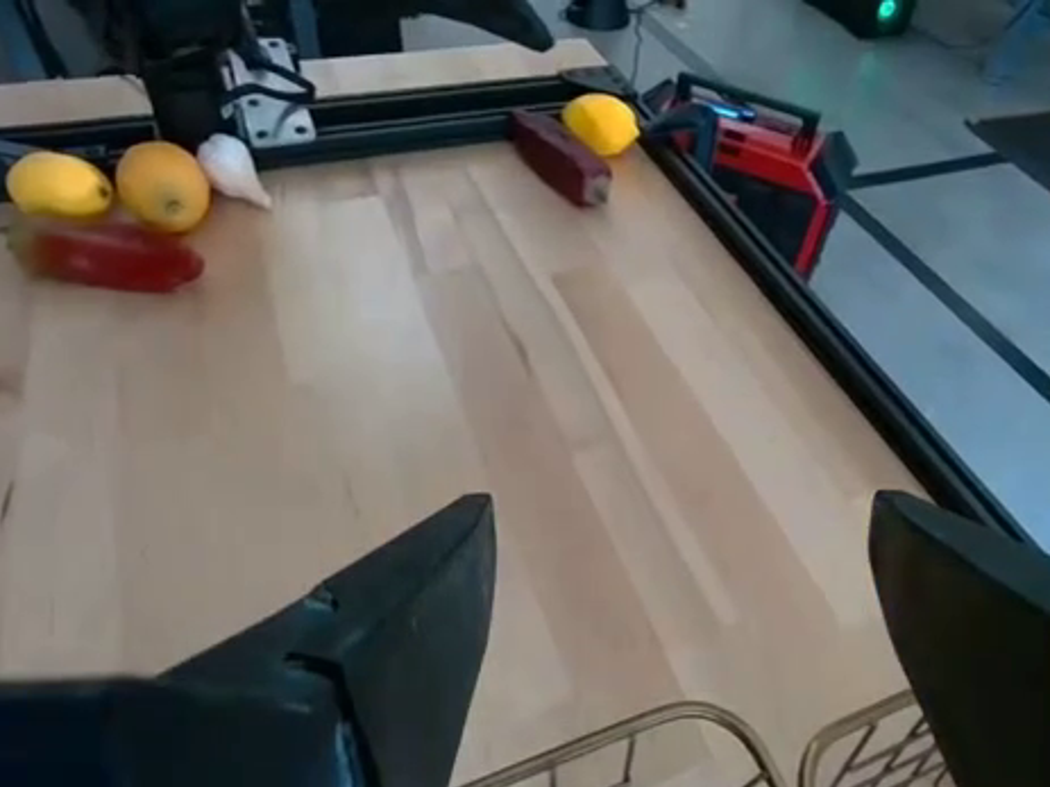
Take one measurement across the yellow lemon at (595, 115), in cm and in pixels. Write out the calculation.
Physical size ≈ 5.9 cm
Edge pixels: (578, 97), (626, 146)
Size in pixels = √((626 - 578)² + (146 - 97)²) = 69 px
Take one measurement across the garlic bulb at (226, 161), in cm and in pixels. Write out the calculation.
Physical size ≈ 5.5 cm
Edge pixels: (213, 135), (246, 200)
Size in pixels = √((246 - 213)² + (200 - 135)²) = 73 px
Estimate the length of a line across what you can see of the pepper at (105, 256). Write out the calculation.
Physical size ≈ 4.3 cm
Edge pixels: (105, 286), (107, 222)
Size in pixels = √((107 - 105)² + (286 - 222)²) = 64 px
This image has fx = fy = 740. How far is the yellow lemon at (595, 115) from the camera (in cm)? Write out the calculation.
Depth = focal length × physical size / size in pixels = 740 × 5.9 / 69 = 63.3 cm
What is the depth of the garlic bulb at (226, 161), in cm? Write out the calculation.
Depth = focal length × physical size / size in pixels = 740 × 5.5 / 73 = 55.8 cm
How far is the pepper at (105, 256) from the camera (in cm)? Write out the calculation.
Depth = focal length × physical size / size in pixels = 740 × 4.3 / 64 = 49.7 cm
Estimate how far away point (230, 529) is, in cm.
38.1
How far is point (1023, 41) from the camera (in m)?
3.007
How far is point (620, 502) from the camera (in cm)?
41.6
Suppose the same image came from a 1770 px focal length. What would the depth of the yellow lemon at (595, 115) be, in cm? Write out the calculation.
Depth = focal length × physical size / size in pixels = 1770 × 5.9 / 69 = 151.3 cm
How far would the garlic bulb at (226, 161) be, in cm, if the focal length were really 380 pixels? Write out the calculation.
Depth = focal length × physical size / size in pixels = 380 × 5.5 / 73 = 28.6 cm
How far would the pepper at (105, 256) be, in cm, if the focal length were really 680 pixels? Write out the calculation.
Depth = focal length × physical size / size in pixels = 680 × 4.3 / 64 = 45.7 cm
